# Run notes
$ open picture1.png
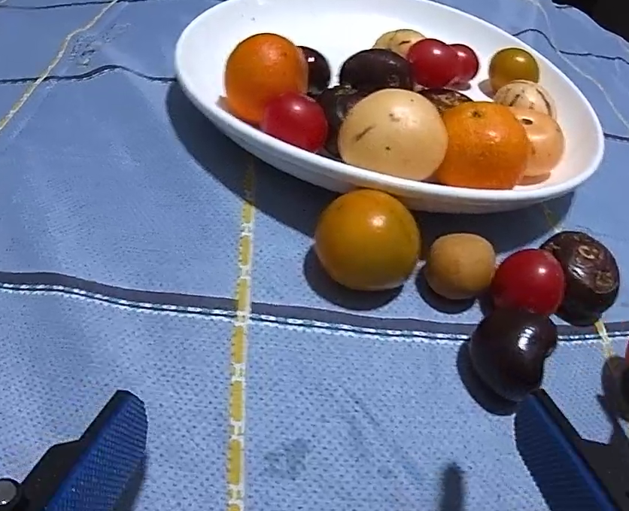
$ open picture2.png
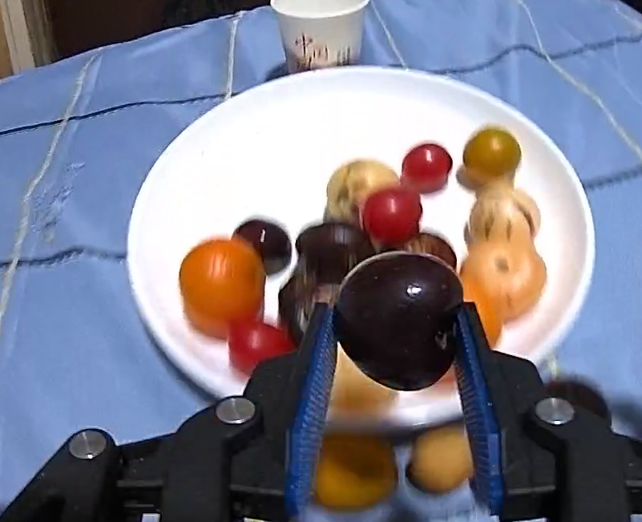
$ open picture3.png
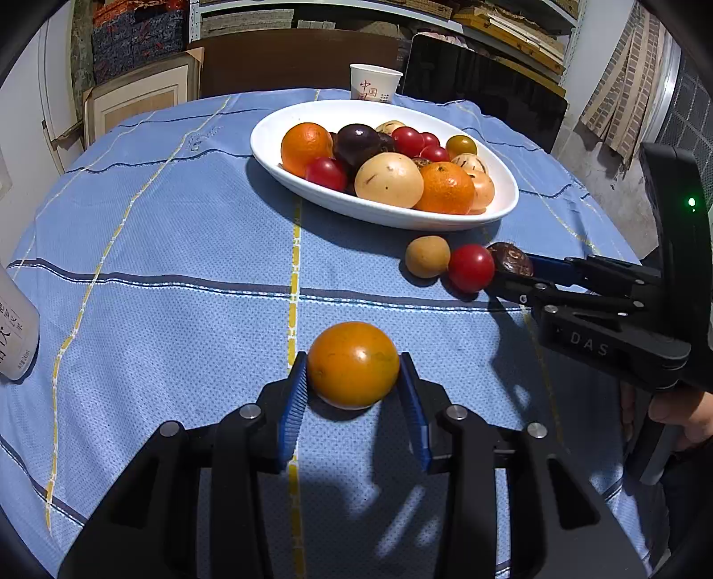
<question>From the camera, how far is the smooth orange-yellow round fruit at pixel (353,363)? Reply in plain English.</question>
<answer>Depth: 0.10 m.</answer>
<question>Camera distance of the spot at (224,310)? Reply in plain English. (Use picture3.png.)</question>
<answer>That's 0.14 m.</answer>
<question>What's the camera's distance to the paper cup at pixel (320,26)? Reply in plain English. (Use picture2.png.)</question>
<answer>The paper cup at pixel (320,26) sits about 0.31 m away.</answer>
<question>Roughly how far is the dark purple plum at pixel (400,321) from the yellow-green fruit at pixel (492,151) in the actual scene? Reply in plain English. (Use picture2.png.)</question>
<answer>0.20 m</answer>
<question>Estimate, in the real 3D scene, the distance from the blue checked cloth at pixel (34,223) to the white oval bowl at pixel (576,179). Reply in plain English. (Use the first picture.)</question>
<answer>Approximately 0.25 m.</answer>
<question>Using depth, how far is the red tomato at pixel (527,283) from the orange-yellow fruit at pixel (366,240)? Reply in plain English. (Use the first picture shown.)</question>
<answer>They're about 0.06 m apart.</answer>
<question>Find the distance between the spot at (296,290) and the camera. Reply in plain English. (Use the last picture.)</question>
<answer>0.15 m.</answer>
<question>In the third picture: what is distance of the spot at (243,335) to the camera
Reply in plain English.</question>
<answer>That's 0.13 m.</answer>
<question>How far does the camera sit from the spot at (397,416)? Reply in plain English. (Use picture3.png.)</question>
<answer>Approximately 0.12 m.</answer>
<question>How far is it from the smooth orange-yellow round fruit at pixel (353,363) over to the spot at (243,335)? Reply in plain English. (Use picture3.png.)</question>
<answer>Best guess: 0.07 m.</answer>
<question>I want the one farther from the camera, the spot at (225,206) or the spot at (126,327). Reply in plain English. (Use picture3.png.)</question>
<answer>Farther: the spot at (225,206)</answer>
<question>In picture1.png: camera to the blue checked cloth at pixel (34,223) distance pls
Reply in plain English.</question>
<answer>It's 0.18 m away.</answer>
